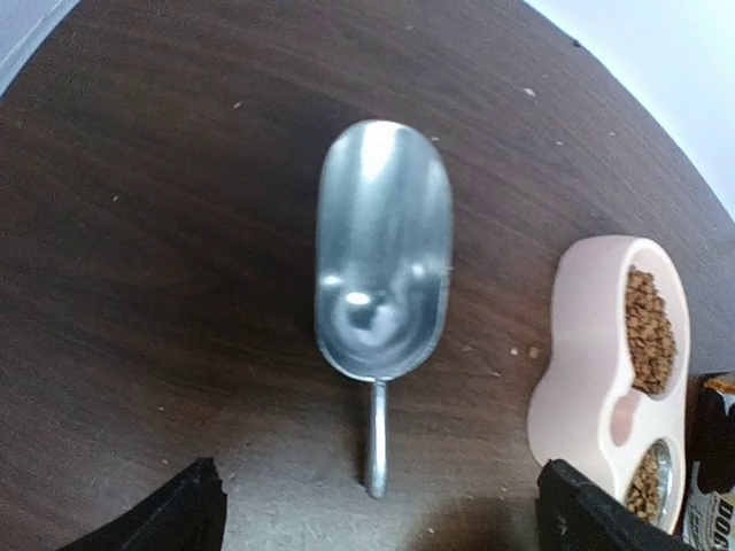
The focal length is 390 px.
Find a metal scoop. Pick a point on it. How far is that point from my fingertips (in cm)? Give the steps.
Where the fingertips would meet: pixel (382, 487), depth ≈ 9.3 cm
Metal scoop: pixel (383, 253), depth ≈ 15.7 cm
Forward = object depth - fingertip depth = 15.7 - 9.3 = 6.4 cm
Right of the fingertips ≈ 0.1 cm
Down from the fingertips ≈ -6.7 cm
Total distance = √(forward² + right² + down²) = √(6.4² + 0.1² + (-6.7)²) = 9.3 cm
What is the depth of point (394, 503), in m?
0.192
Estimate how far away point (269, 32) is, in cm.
21.2
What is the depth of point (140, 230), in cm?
16.5
